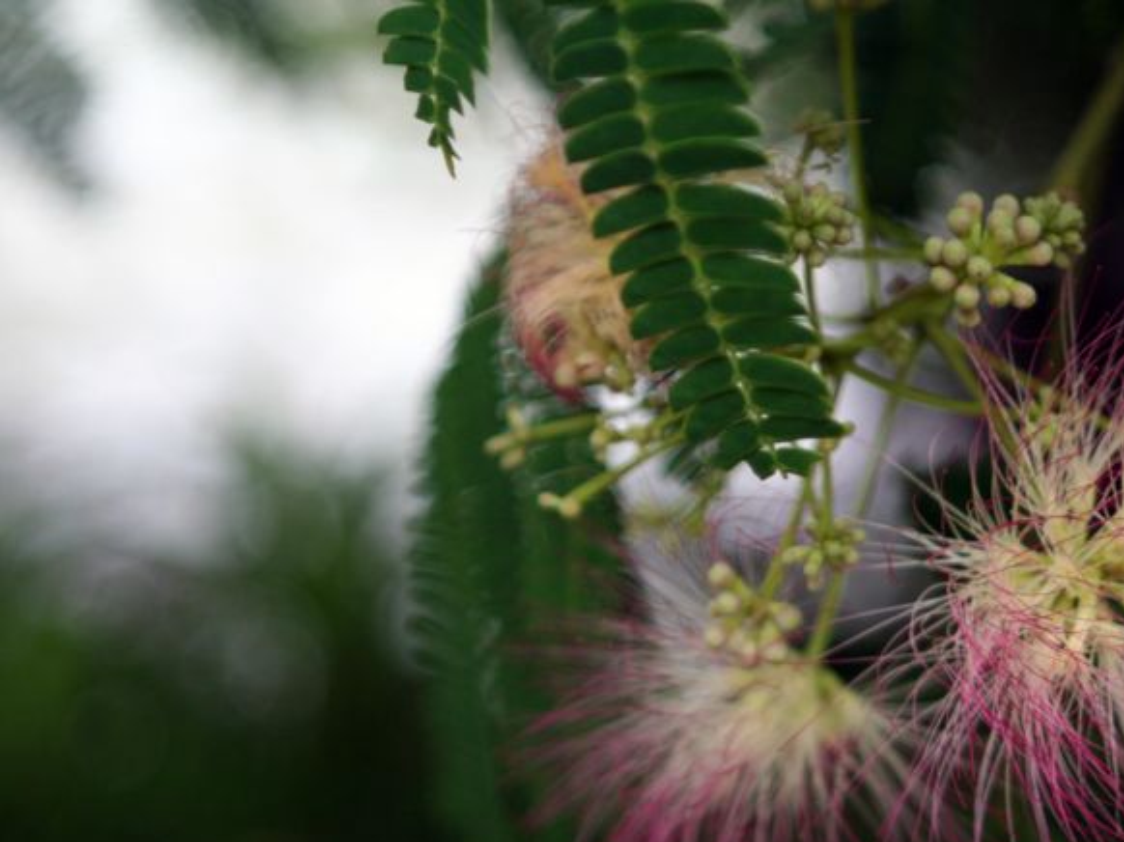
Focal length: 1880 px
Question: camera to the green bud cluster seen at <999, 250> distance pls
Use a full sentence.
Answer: The estimated depth of the green bud cluster seen at <999, 250> from the camera is 18.7 cm.

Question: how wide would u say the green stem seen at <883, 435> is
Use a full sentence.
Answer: Side to side, the width of the green stem seen at <883, 435> is about 0.2 cm.

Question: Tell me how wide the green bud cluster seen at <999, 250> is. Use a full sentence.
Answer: The width across the green bud cluster seen at <999, 250> works out to 1.3 cm.

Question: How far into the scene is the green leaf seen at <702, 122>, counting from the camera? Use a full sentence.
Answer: The depth at the green leaf seen at <702, 122> is 16.0 cm.

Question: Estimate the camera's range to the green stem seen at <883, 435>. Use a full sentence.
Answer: Looking through the camera, the green stem seen at <883, 435> is about 21.0 cm away.

